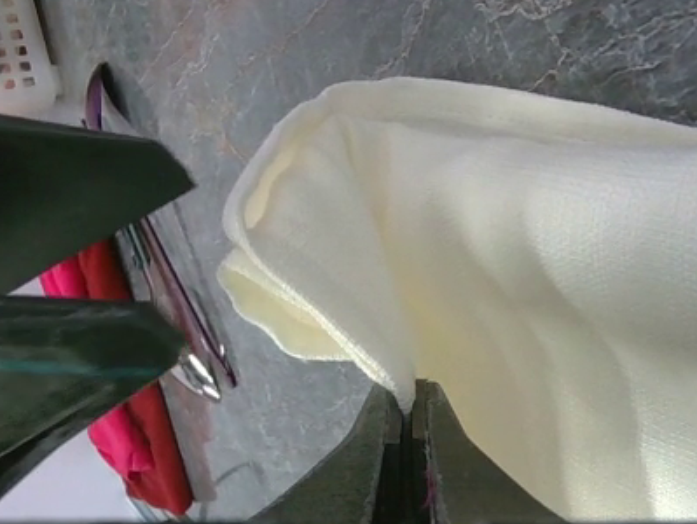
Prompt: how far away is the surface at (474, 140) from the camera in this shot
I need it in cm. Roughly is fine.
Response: roughly 15 centimetres

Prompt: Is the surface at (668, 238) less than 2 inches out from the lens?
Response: no

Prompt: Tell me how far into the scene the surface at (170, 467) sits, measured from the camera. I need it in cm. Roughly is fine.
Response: roughly 53 centimetres

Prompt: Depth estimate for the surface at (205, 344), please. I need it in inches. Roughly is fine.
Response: roughly 15 inches

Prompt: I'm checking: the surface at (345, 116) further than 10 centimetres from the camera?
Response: yes

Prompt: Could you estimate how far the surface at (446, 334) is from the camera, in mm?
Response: roughly 166 millimetres

